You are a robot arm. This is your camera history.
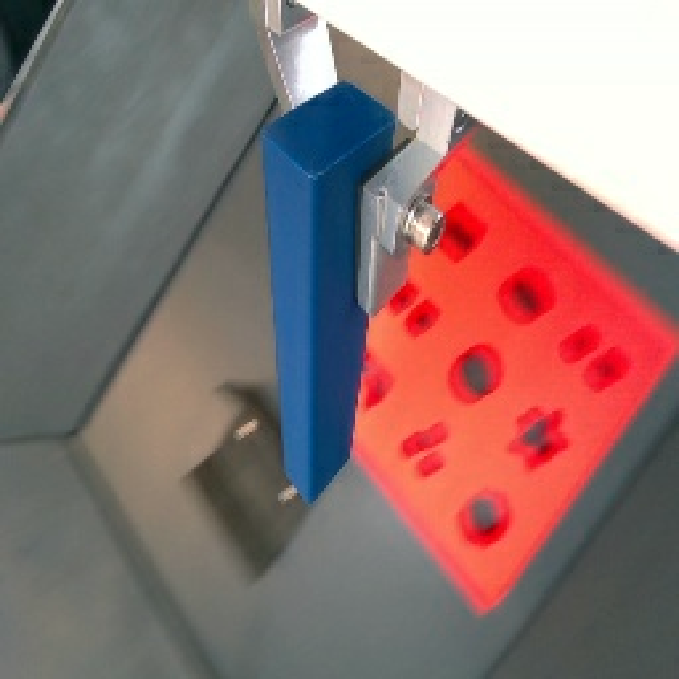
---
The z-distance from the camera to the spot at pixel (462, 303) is 38.1 centimeters.
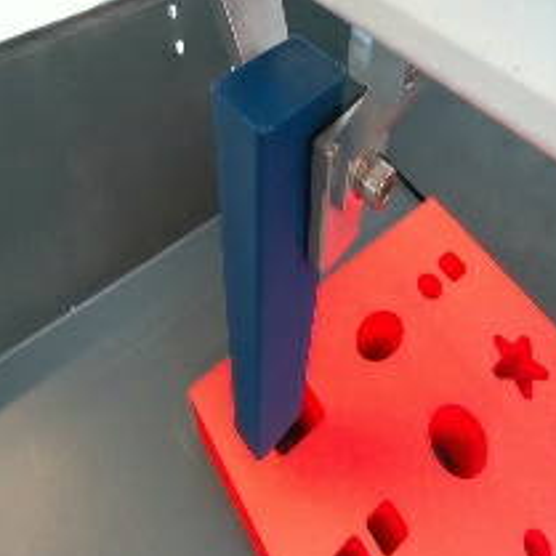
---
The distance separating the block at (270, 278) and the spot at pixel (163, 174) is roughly 23.7 centimeters.
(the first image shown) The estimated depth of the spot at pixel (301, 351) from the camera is 14.6 centimeters.
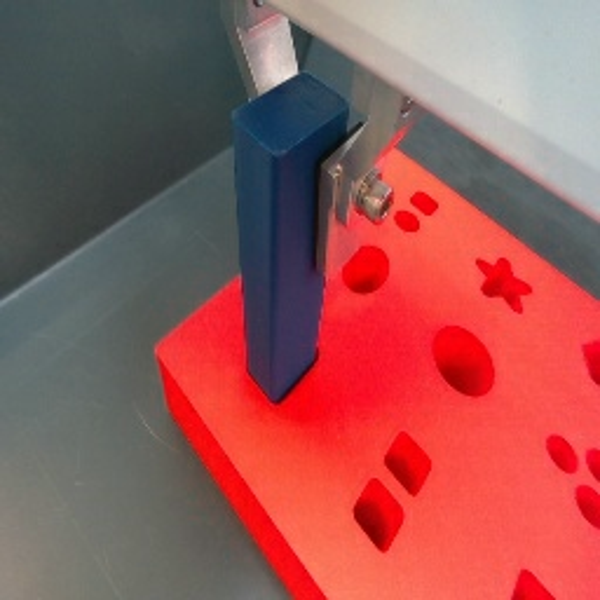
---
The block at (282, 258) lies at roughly 12.8 centimeters from the camera.
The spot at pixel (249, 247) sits 13.2 centimeters from the camera.
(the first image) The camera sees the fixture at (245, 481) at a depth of 47.6 centimeters.
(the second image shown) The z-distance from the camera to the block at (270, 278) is 13.9 centimeters.
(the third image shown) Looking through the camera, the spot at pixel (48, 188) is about 24.7 centimeters away.
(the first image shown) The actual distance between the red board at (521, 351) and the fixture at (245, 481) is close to 31.1 centimeters.
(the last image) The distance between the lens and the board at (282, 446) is 16.9 centimeters.
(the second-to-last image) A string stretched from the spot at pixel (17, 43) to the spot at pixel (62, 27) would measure 2.8 centimeters.
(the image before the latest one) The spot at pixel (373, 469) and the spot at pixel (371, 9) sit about 20.5 centimeters from each other.
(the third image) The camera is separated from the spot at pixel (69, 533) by 18.5 centimeters.
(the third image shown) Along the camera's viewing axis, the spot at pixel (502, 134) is 6.7 centimeters out.
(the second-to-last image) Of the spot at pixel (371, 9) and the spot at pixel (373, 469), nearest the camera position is the spot at pixel (371, 9).
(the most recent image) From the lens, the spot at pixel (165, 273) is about 27.4 centimeters away.
